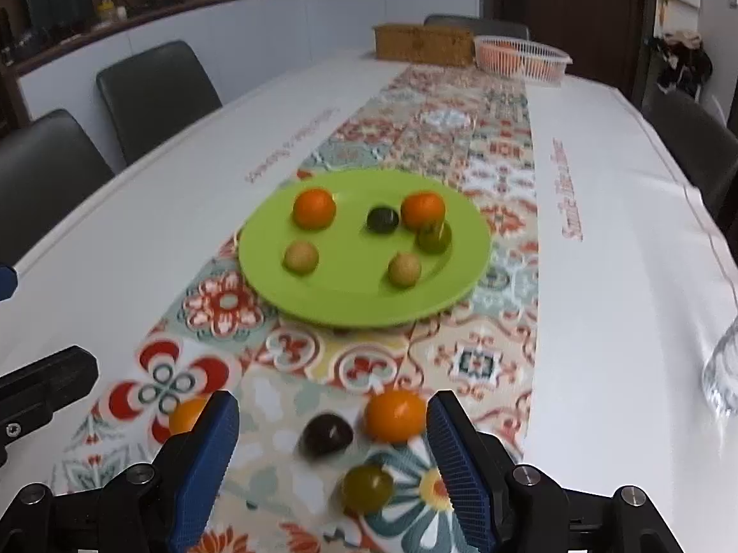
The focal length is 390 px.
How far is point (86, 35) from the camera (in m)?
0.752
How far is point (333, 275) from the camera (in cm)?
32.0
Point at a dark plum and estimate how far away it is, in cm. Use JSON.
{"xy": [325, 436], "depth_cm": 20.7}
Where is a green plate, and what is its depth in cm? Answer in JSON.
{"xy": [327, 299], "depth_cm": 29.0}
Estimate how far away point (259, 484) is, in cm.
20.6
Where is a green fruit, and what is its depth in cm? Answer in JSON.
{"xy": [367, 487], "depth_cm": 18.1}
